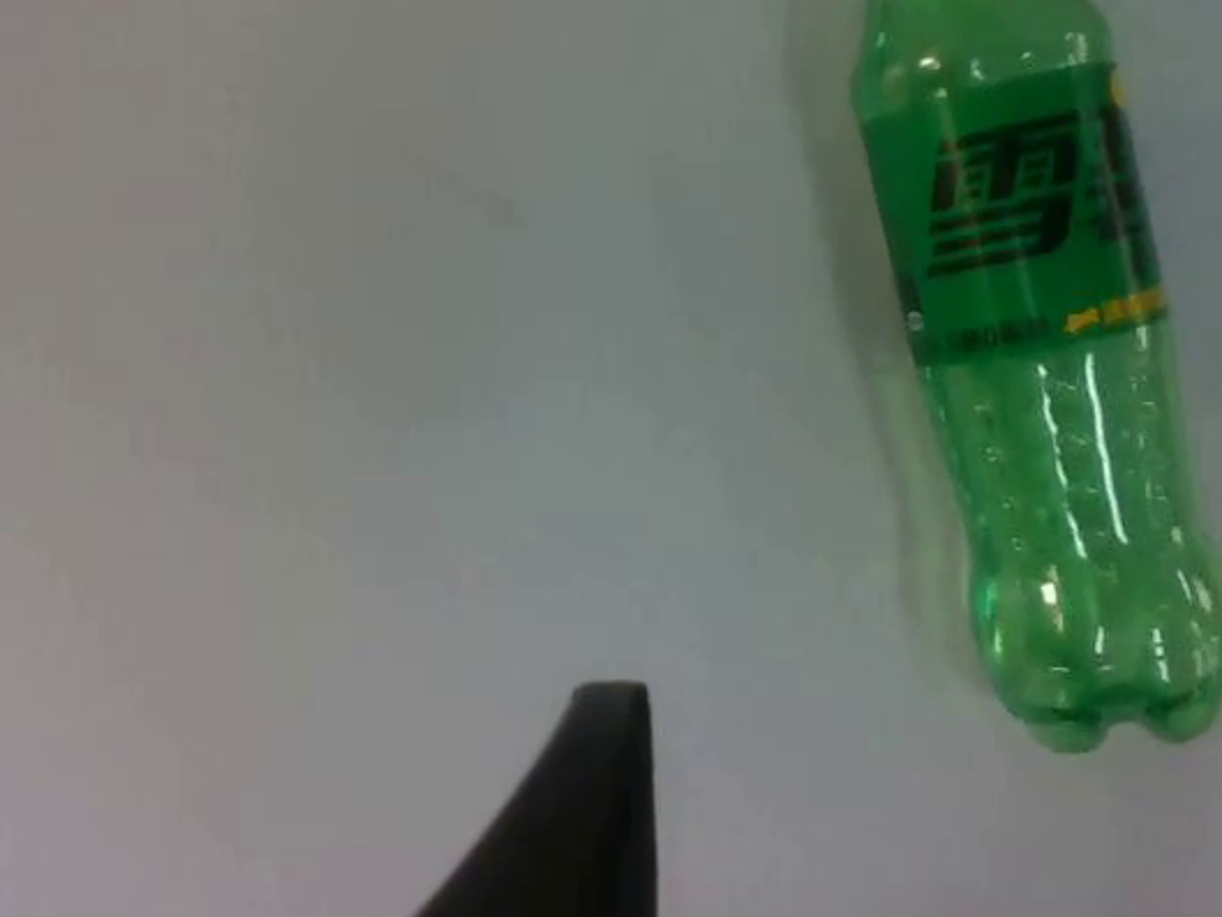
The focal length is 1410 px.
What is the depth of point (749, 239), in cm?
35.6
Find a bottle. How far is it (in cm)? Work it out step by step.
Location: (989, 100)
Opposite edges: (901, 303), (1154, 246)
Span in pixels = √((1154 − 901)² + (303 − 246)²) = 259 px
Real span ≈ 5.8 cm
Distance = focal length × real span ÷ span in pixels = 1410 × 5.8 ÷ 259 = 31.6 cm
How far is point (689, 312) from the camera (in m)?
0.35
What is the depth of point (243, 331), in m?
0.32
